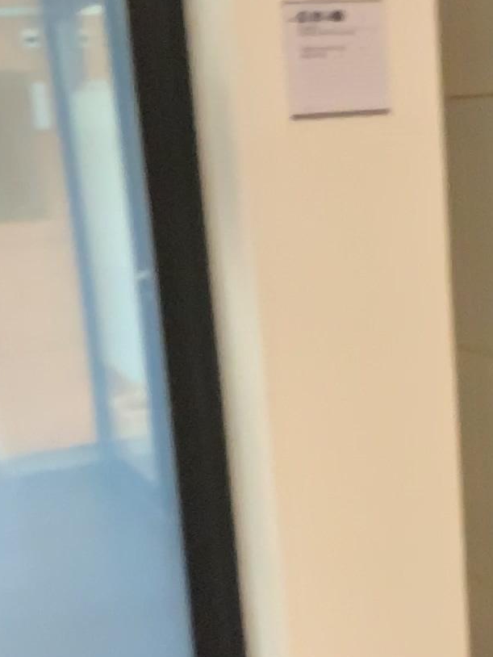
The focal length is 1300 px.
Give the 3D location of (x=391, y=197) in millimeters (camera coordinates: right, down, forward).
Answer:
(296, -266, 2650)

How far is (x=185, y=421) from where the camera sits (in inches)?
113

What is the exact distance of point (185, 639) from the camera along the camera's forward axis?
290cm

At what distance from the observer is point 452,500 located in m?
2.78

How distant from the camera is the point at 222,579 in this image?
2898 mm

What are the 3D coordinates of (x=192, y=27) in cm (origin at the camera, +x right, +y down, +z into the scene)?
(-11, -62, 275)

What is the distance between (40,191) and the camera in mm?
2711

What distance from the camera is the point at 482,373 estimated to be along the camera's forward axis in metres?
2.73

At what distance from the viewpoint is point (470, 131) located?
2.61 m

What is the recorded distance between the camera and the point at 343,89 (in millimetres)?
2588

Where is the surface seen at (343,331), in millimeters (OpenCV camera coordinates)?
(198, 5, 2654)

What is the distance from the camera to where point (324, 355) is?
2.64m
